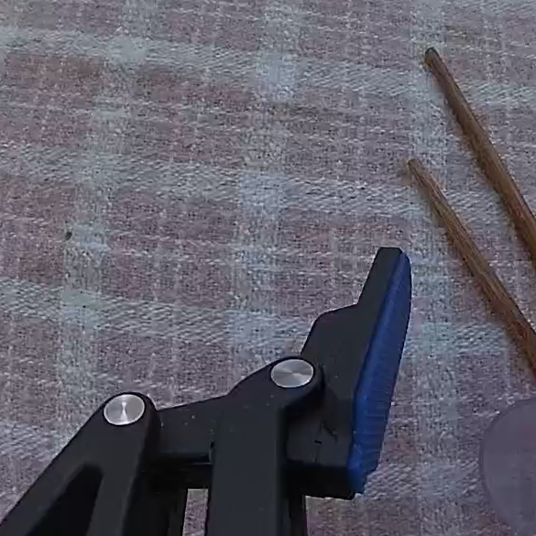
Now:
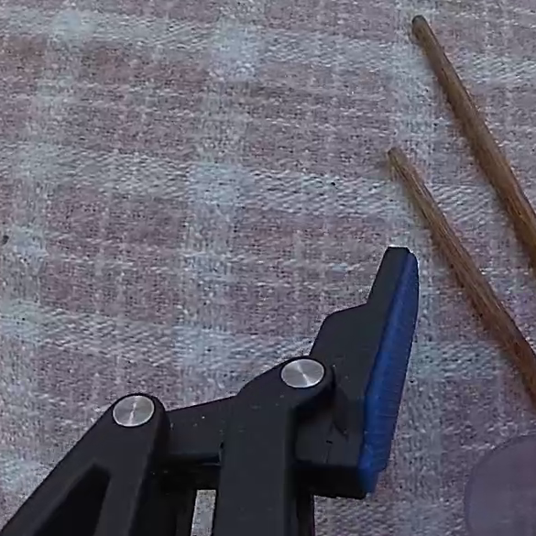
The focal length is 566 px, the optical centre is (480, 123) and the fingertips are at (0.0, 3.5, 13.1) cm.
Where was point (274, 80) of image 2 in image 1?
[310, 101]
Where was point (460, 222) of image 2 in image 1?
[470, 221]
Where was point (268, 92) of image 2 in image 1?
[305, 112]
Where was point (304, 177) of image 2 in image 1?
[338, 183]
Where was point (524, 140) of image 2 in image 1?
[522, 154]
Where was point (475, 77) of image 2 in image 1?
[480, 100]
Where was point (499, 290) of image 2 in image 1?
[504, 280]
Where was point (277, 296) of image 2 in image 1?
[316, 283]
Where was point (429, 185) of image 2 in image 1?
[443, 190]
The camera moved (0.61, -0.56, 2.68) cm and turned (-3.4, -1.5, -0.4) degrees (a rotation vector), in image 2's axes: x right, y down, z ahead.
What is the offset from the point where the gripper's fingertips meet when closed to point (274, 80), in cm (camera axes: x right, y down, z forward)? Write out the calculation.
In image 1: (310, 101)
Lens distortion: small
Corrected for the turn = (310, 101) rotated by (3.4, 1.5, 0.4) degrees = (326, 66)
Disparity in x = 326 − 274 = 52 px
Pixels from centre = 326 − 480 = -154 px
Depth = (focal length × move right − pixels from centre × move ahead) ÷ disparity = (566 × 0.61 − (-154) × 2.68) ÷ 52 = (345.26 − (-412.72)) ÷ 52 = 757.98 ÷ 52 = 14.6 cm
Right of the camera ≈ -5.6 cm
Down from the camera ≈ -1.2 cm
Offset = (right, down, depth) − fingertips = (-5.6, -1.2, 14.6) − (0.0, 3.5, 13.1) = (-5.6, -4.7, 1.5) cm
Between the fingers? no
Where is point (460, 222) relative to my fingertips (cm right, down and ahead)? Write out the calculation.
In image 1: (470, 221)
Lens distortion: small
Corrected for the turn = (470, 221) rotated by (3.4, 1.5, 0.4) degrees = (484, 187)
Disparity in y = 187 − 222 = -35 px
Pixels from centre = 187 − 123 = 64 px
Depth = (focal length × move down − pixels from centre × move ahead) ÷ disparity = (566 × (-0.56) − 64 × 2.68) ÷ (-35) = (-316.96 − 171.52) ÷ (-35) = -488.48 ÷ (-35) = 14.0 cm
Right of the camera = (x − centre x) × depth ÷ focal length = (460 − 480) × 14.0 ÷ 566 = -0.5 cm
Down from the camera = (y − centre y) × depth ÷ focal length = (222 − 123) × 14.0 ÷ 566 = 2.4 cm
Offset = (right, down, depth) − fingertips = (-0.5, 2.4, 14.0) − (0.0, 3.5, 13.1) = (-0.5, -1.1, 0.9) cm
Between the fingers? maybe
